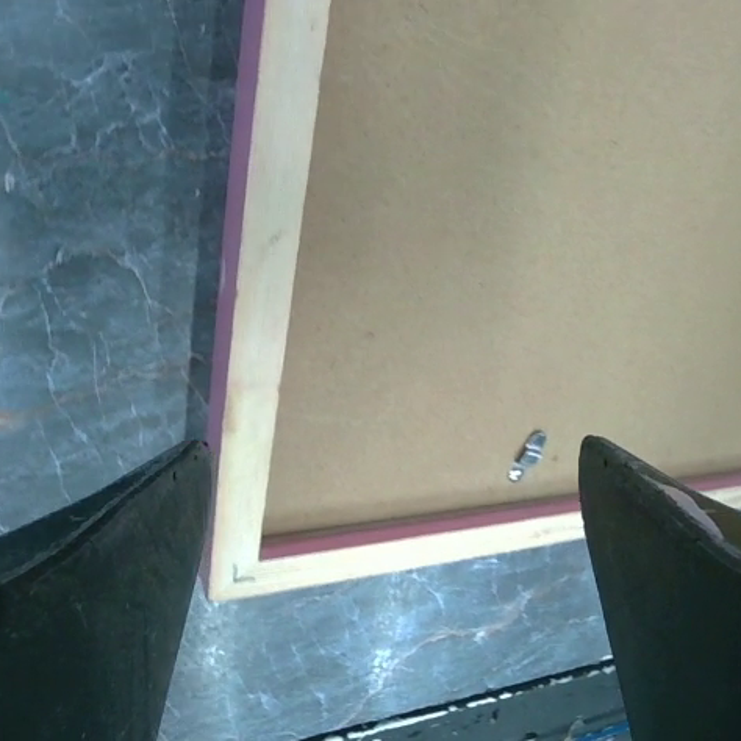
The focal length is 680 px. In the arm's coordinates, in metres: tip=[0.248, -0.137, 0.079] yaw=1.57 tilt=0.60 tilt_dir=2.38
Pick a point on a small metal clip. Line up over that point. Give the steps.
Small metal clip: at (530, 452)
Going straight down, the gripper lands at: (299, 339)
Error right in the picture ≈ 0.092 m
Error up in the picture ≈ -0.068 m
Picture right, in the arm's axes = (cos(yaw), sin(yaw)) = (cos(1.57), sin(1.57)) = (0.001, 1.000)
Picture up, in the arm's axes = (-sin(yaw), cos(yaw)) = (-1.000, 0.001)
Move = error right × picture right + error up × picture up = 0.092 × (0.001, 1.000) + (-0.068) × (-1.000, 0.001) = (0.068, 0.092) m
Target = tip + move = (0.248, -0.137) + (0.068, 0.092) = (0.316, -0.045) m
Distance to move = √(0.068² + 0.092²) = 0.114 m
Lined up before moving (within 0.02 m)? 0.114 ≥ 0.02, so no
